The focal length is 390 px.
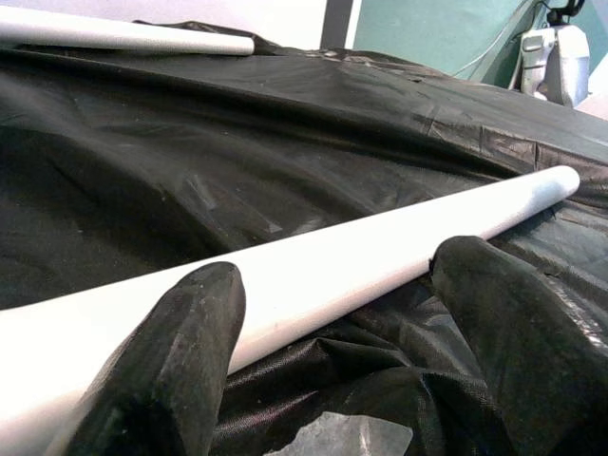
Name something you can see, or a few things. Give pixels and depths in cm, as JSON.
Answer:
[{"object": "leg", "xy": [313, 271], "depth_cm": 13.9}]

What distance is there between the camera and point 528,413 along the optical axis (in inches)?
2.66

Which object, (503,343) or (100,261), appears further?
(100,261)

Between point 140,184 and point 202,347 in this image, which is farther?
point 140,184

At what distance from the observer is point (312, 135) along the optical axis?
32.3cm

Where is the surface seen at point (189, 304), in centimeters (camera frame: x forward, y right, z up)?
(7.3, -2.3, -1.5)

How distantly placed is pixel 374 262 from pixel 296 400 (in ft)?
0.195

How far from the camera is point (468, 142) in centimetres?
33.2

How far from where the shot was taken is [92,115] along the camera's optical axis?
0.991 feet

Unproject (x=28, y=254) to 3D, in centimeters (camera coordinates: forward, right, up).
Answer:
(17.6, -13.0, -1.3)

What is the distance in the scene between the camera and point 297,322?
0.421 feet

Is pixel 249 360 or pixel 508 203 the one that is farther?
pixel 508 203

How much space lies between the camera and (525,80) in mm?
1208

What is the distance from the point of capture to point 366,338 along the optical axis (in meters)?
0.149

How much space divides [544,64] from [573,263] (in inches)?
47.50

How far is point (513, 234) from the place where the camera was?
0.261 metres

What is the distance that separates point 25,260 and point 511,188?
0.267 m

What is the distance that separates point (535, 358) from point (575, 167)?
346 millimetres
